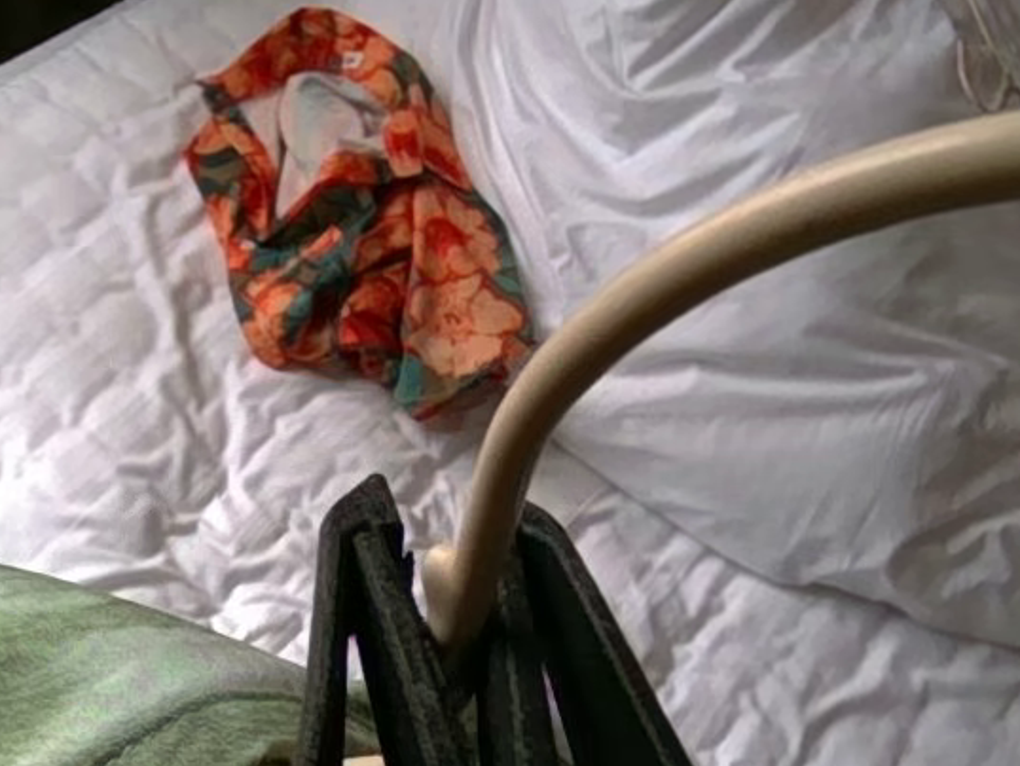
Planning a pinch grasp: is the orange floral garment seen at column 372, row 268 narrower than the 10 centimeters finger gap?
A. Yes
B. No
B. No
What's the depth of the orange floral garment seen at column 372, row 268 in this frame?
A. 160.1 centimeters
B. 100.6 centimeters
B. 100.6 centimeters
